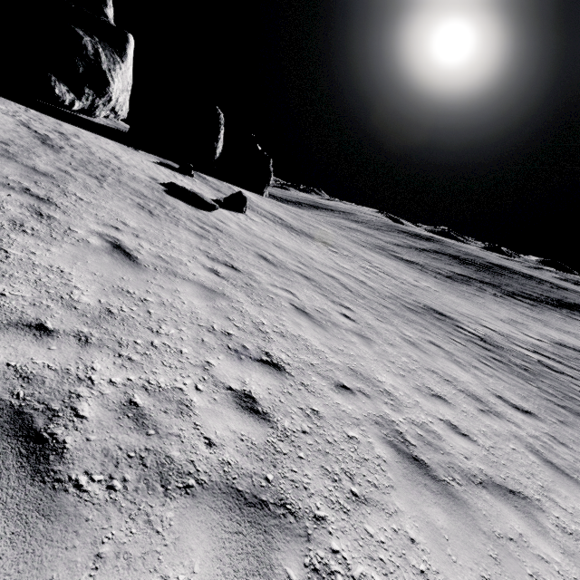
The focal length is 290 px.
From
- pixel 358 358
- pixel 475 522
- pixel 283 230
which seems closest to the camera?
pixel 475 522

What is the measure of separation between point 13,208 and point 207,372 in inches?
186

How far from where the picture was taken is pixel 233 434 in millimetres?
2920

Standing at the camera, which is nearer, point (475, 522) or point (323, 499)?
point (323, 499)

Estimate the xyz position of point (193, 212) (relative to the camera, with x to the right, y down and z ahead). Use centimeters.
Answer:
(-403, -324, 1212)

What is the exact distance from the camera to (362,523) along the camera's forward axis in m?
2.70

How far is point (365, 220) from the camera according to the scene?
76.2 metres

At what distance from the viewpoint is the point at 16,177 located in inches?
254

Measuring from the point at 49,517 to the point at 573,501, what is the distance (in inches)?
285

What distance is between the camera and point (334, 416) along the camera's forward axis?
158 inches

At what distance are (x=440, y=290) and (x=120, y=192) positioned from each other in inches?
1023

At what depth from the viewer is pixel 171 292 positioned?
16.4 feet

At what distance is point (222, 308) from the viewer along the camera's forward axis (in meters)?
5.36

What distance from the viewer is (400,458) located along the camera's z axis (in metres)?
3.85

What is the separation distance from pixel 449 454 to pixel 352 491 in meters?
2.41

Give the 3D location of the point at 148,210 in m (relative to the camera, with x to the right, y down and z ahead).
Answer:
(-4.40, -2.46, 8.99)

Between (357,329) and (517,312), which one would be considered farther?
(517,312)

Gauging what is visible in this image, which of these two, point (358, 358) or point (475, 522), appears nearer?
point (475, 522)

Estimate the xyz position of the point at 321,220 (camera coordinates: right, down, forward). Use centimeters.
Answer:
(496, -1100, 4600)

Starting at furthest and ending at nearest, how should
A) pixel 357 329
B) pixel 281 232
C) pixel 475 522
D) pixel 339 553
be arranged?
pixel 281 232 → pixel 357 329 → pixel 475 522 → pixel 339 553

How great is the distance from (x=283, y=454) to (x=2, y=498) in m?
2.12

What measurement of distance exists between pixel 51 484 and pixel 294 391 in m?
2.74

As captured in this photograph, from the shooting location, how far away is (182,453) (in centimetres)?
249
